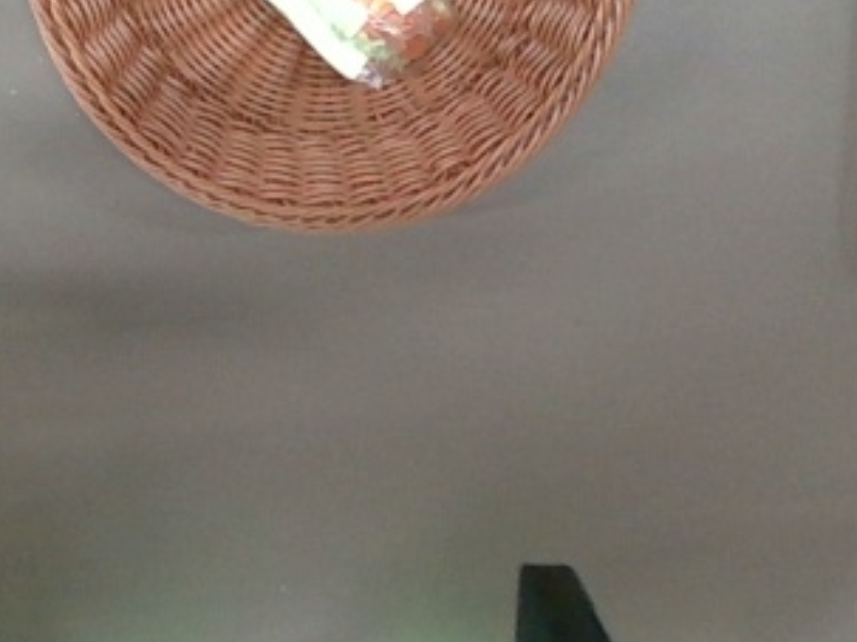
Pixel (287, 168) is 2.9 cm above the tabletop.
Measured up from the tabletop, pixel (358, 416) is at 0.0 cm.
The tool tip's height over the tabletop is 44.9 cm.
